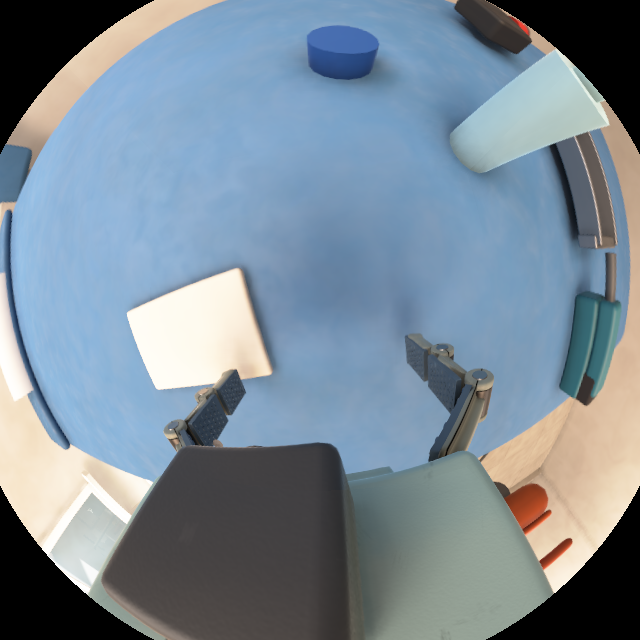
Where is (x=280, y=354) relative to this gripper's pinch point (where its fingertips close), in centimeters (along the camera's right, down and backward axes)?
(-3.7, -0.6, -2.7)

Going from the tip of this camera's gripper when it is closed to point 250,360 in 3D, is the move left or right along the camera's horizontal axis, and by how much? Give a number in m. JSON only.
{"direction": "left", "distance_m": 0.063}

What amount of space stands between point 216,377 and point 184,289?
9.0cm

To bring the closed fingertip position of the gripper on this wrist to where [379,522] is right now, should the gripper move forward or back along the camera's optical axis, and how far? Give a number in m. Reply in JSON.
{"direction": "back", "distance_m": 0.141}

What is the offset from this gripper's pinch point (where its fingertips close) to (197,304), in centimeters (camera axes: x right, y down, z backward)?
(-11.1, -5.2, -0.5)

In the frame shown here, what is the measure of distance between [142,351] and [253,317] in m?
0.151

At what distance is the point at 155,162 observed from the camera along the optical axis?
5.63 inches

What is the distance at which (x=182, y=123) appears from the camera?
0.432ft

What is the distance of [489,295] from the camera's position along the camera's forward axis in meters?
0.177

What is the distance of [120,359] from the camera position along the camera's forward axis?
20.4 centimetres

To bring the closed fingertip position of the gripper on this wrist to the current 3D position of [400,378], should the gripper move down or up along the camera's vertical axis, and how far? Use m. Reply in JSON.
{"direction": "down", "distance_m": 0.020}

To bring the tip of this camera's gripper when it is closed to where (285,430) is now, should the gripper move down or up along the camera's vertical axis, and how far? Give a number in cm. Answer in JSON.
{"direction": "down", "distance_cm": 8.6}

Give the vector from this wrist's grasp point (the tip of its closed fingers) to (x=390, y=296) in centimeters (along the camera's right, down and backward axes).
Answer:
(6.0, -5.8, -1.2)

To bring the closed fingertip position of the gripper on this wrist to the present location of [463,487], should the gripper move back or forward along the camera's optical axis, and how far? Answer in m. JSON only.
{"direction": "back", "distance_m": 0.140}

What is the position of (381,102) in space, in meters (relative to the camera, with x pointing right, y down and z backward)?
(0.060, -0.212, -0.129)

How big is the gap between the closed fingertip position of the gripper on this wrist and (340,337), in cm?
3.6

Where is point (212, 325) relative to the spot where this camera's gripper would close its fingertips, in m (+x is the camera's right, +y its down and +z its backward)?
(-0.097, -0.033, -0.010)

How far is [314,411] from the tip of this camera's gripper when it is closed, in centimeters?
7.2

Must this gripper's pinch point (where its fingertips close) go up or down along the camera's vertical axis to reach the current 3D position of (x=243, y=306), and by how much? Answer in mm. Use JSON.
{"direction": "up", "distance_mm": 49}

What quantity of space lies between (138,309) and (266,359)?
0.506ft
